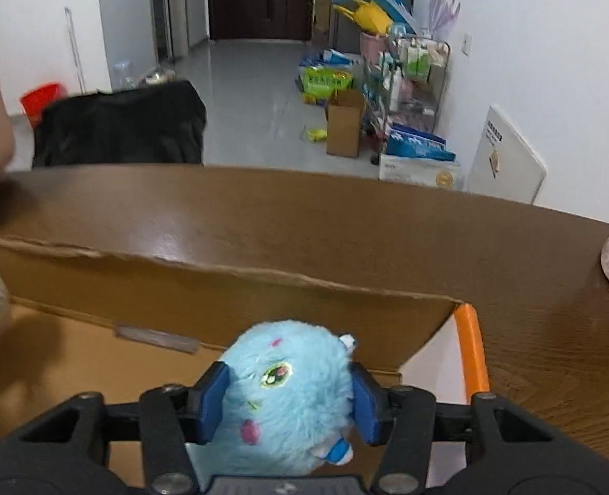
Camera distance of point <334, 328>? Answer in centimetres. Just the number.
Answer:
19.1
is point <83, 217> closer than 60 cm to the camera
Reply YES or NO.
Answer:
YES
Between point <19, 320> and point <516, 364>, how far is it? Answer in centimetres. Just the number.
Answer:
34.4
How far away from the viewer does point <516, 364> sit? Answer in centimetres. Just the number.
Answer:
21.9
